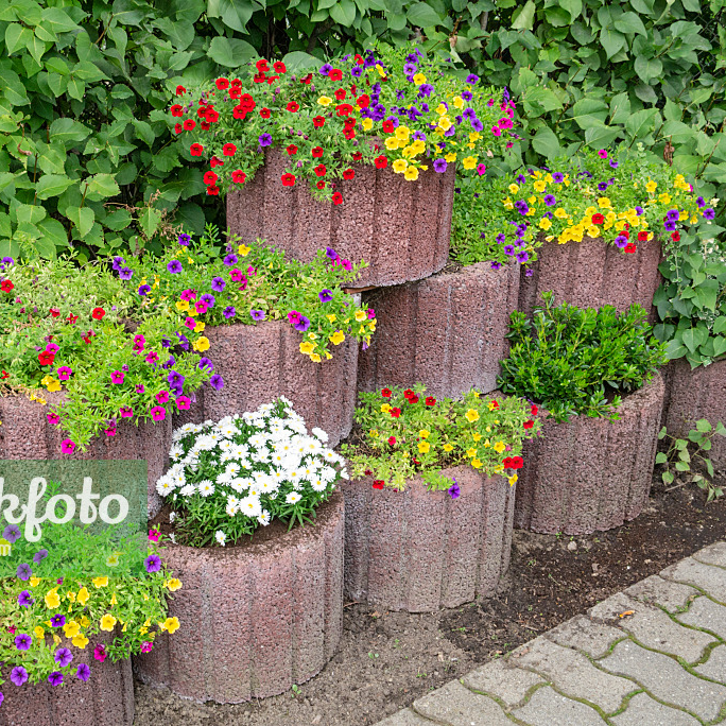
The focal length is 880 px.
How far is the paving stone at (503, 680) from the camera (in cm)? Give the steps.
Endpoints: (462, 679), (545, 682)
Actual size ≈ 24.3 cm
Size in pixels = √((545 - 462)² + (682 - 679)²) = 83 px
Distance from the camera = focal length × actual size / size in pixels = 880 × 24.3 / 83 = 257.6 cm
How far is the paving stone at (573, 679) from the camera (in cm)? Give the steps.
Endpoints: (519, 647), (620, 704)
Actual size ≈ 34.4 cm
Size in pixels = √((620 - 519)² + (704 - 647)²) = 116 px
Distance from the camera = focal length × actual size / size in pixels = 880 × 34.4 / 116 = 261.0 cm
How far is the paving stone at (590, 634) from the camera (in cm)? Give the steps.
Endpoints: (545, 633), (625, 636)
Actual size ≈ 25.3 cm
Size in pixels = √((625 - 545)² + (636 - 633)²) = 80 px
Distance from the camera = focal length × actual size / size in pixels = 880 × 25.3 / 80 = 278.3 cm
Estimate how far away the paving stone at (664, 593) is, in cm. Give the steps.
Endpoints: (629, 587), (685, 606)
Actual size ≈ 20.2 cm
Size in pixels = √((685 - 629)² + (606 - 587)²) = 59 px
Distance from the camera = focal length × actual size / size in pixels = 880 × 20.2 / 59 = 301.3 cm
